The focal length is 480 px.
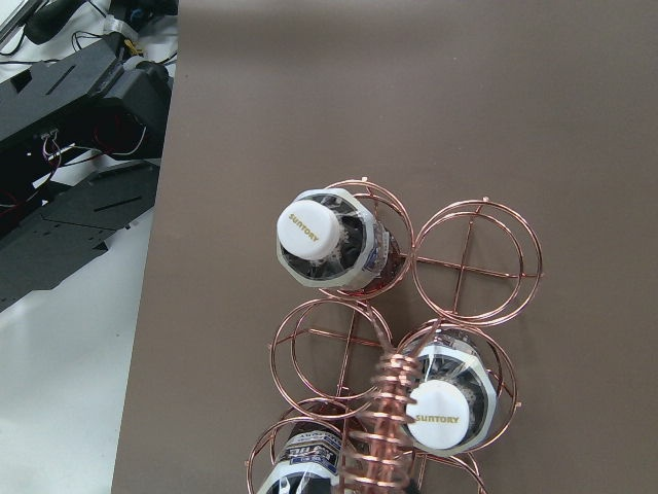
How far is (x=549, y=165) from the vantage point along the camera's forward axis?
0.429m

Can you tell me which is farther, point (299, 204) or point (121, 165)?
point (121, 165)

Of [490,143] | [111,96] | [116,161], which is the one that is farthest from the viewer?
[116,161]

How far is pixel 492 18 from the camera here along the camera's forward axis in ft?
1.465

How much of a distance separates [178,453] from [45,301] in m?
0.304

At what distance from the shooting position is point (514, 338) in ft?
1.398

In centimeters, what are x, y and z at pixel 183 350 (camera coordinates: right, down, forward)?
(-14.8, 10.2, 48.5)

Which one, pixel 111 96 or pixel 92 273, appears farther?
pixel 92 273

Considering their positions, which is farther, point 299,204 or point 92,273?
point 92,273

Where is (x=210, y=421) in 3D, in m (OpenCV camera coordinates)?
(-0.118, 0.170, 0.475)

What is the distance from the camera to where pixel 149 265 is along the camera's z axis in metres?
0.496

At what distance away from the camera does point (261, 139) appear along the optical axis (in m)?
0.482

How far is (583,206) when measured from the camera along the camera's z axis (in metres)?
0.422

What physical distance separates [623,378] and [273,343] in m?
0.310

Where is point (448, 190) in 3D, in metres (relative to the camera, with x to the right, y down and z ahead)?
(0.111, -0.055, 0.445)

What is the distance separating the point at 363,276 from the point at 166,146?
306 millimetres

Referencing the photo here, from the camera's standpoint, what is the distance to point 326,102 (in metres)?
0.472

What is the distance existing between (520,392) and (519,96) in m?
0.267

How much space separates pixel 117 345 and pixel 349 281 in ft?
1.457

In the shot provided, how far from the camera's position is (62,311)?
62.7cm

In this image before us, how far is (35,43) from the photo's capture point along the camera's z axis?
2.112 ft

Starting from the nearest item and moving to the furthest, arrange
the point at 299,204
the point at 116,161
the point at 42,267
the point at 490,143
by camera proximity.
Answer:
the point at 299,204
the point at 490,143
the point at 42,267
the point at 116,161

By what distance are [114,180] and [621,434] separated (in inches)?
20.50
